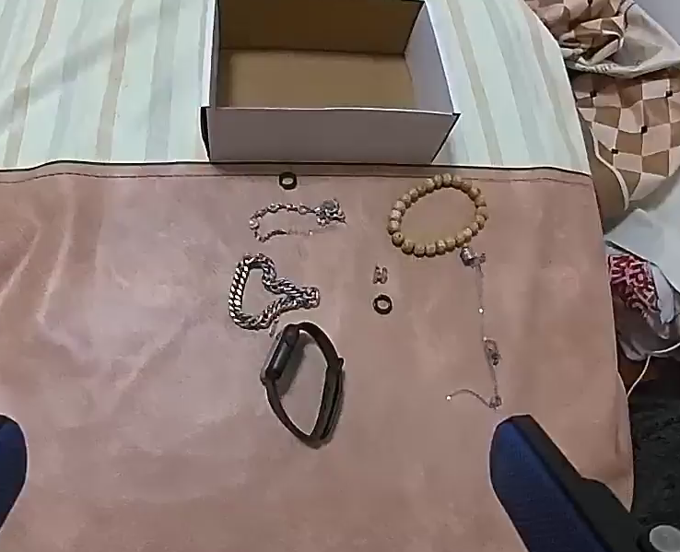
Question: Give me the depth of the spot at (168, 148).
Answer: 16.1 in

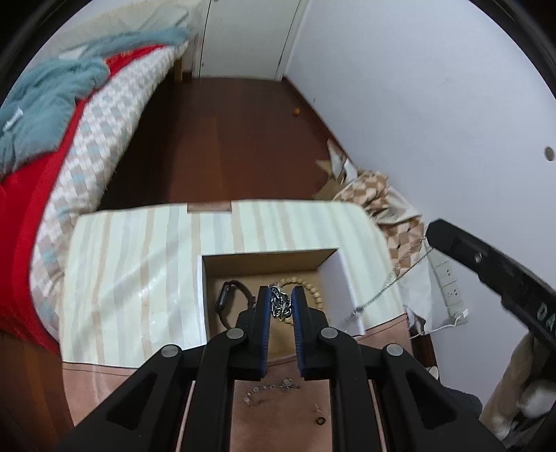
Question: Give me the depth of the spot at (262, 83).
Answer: 65.8 in

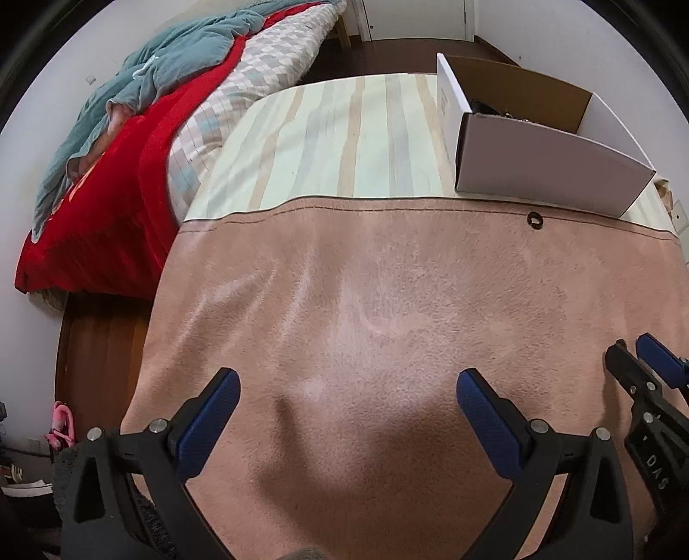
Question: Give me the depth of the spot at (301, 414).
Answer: 5.4 in

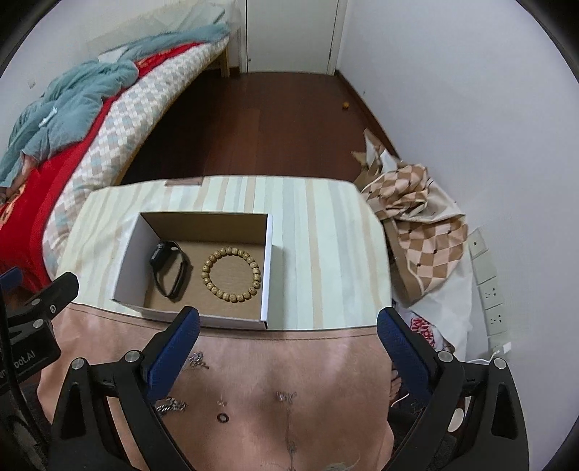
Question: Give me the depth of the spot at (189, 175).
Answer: 37.0 in

